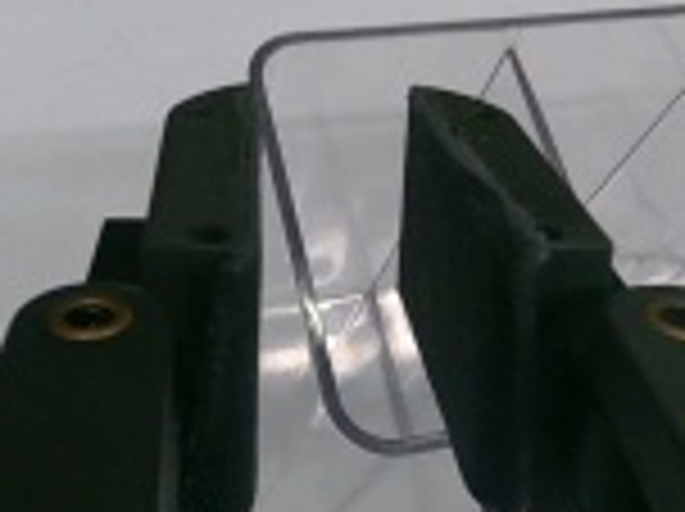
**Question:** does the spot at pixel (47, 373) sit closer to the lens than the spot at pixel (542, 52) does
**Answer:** yes

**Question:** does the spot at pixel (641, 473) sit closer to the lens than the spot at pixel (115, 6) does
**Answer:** yes

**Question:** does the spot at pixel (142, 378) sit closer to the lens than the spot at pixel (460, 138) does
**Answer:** yes

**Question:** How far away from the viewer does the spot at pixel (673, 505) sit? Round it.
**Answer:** 7 cm

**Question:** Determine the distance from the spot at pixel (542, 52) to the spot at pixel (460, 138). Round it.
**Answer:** 7 cm

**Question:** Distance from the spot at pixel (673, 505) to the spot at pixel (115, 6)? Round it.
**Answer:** 23 cm

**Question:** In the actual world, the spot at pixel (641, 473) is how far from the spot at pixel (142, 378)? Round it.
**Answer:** 3 cm

